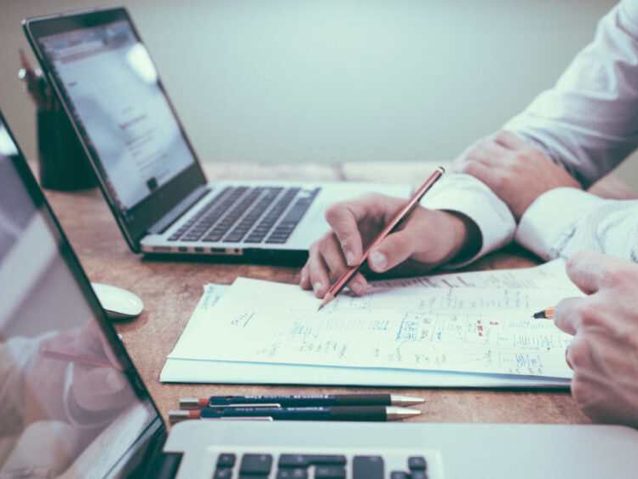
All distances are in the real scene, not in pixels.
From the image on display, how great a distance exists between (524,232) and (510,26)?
1.32m

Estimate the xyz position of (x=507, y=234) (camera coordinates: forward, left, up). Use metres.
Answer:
(0.76, -0.26, 0.01)

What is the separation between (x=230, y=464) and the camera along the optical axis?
1.13 feet

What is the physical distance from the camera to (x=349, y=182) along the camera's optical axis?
3.46 ft

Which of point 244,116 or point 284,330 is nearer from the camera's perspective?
point 284,330

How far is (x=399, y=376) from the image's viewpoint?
46 cm

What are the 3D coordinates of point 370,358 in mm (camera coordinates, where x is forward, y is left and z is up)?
(482, -44, -102)

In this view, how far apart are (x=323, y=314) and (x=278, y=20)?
1547mm

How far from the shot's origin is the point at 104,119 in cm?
77

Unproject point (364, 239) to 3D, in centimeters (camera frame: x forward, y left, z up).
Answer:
(72, -6, 0)

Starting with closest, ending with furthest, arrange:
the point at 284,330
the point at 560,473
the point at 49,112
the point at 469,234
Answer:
the point at 560,473 → the point at 284,330 → the point at 469,234 → the point at 49,112

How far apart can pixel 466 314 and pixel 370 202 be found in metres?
0.20

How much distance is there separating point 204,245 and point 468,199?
14.2 inches

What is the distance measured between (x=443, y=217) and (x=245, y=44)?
56.2 inches

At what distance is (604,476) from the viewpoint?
0.35 metres

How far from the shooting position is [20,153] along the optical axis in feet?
1.15

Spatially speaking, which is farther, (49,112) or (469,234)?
(49,112)

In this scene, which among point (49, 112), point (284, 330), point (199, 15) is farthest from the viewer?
point (199, 15)

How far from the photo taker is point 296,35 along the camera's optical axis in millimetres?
1896

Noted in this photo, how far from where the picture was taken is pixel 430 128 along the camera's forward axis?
200 centimetres

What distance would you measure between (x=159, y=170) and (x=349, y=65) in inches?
47.9

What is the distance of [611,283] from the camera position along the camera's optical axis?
44 centimetres

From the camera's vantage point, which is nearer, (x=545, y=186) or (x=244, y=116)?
(x=545, y=186)
